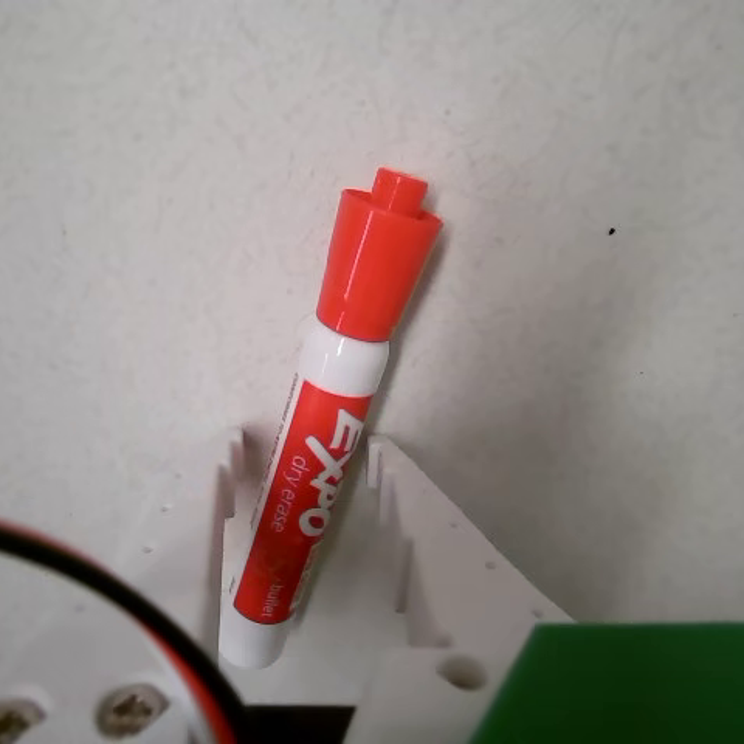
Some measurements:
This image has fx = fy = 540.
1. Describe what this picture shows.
A red and white Expo dry erase marker lies on a pale surface between the white jaws of a gripper, with a green shape in the lower right corner.
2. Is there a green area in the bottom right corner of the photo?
Yes, there is
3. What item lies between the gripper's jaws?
A dry erase marker
